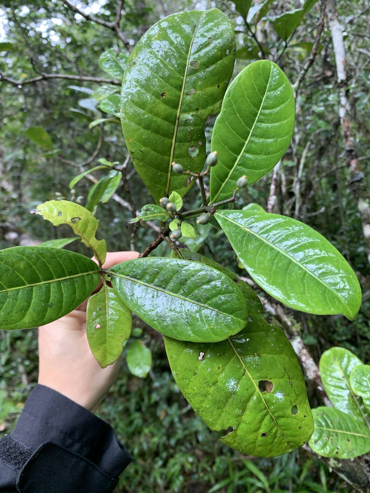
<question>In this image, is the spot at pixel column 332, row 269 over 400 mm away from the camera?</question>
<answer>No.</answer>
<question>Checking: how far is the glossy wet leaf at column 175, row 94 from my camera right now? Tell me briefly.</question>
<answer>The camera is 231 mm from the glossy wet leaf at column 175, row 94.</answer>
<question>What's the z-distance of the jacket cuff from the camera? Tell me briefly.</question>
<answer>I'd say 317 mm.</answer>
<question>depth from camera for the spot at pixel column 182, row 157
Tell me briefly.</question>
<answer>About 238 mm from the camera.</answer>
<question>What distance separates the spot at pixel column 230, row 298 from the camera? Tell me briefly.</question>
<answer>That's 204 mm.</answer>
<question>Distance of the glossy wet leaf at column 175, row 94 relative to the jacket cuff at column 66, row 432? Tell me briefly.</question>
<answer>Estimated: 324 mm.</answer>
<question>How much distance separates the camera from the spot at pixel column 333, row 266? Tell me briefly.</question>
<answer>Roughly 183 mm.</answer>
